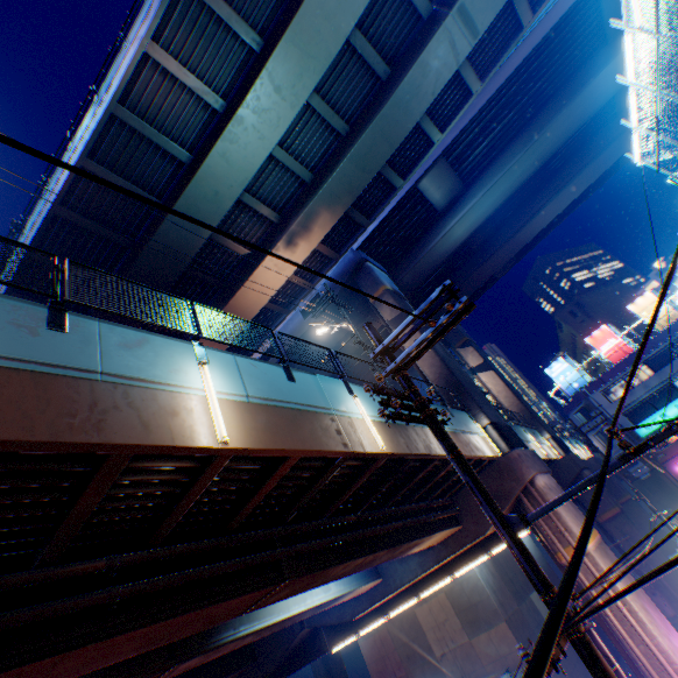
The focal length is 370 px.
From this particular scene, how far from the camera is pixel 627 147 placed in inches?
1145

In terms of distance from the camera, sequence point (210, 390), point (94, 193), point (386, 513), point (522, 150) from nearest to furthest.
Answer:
point (210, 390) < point (386, 513) < point (94, 193) < point (522, 150)

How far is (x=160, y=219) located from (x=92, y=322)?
42.2 ft

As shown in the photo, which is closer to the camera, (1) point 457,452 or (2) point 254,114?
(1) point 457,452

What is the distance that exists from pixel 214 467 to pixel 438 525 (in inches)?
509

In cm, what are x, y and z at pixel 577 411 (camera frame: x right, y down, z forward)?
(2921, 892, 4518)

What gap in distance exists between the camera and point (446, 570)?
746 inches

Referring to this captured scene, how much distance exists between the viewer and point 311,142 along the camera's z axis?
1889 centimetres

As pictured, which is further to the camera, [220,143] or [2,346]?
[220,143]

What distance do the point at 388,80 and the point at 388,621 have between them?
3617 centimetres

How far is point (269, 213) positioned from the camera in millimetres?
20393

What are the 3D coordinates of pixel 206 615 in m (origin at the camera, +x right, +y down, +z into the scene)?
(-2.99, 6.28, 8.51)

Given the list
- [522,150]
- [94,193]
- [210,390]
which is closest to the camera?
[210,390]

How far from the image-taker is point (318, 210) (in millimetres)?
20068

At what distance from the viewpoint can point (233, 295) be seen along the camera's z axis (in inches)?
863

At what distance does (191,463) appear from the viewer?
6960 mm

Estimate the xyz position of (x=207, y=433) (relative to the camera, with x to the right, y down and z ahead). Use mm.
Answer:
(-2266, 1646, 6499)

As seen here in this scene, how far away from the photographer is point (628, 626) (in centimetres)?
1368

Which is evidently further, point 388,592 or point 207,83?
point 388,592

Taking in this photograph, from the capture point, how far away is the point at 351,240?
24.7 m

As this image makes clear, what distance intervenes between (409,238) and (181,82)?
1801 centimetres

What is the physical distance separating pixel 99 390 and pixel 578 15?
30.6 meters

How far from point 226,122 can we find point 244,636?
1985 centimetres
